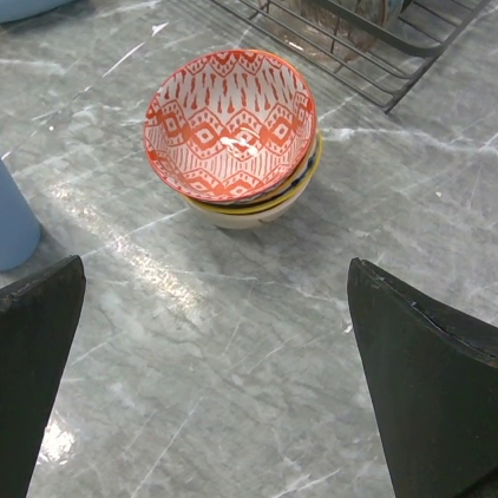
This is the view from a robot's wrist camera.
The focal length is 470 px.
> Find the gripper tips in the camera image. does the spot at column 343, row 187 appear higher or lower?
higher
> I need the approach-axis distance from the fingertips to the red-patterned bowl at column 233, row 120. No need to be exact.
206mm
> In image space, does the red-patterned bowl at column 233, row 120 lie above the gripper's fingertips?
yes
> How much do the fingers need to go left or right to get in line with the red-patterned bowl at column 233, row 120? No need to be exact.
right: 6mm
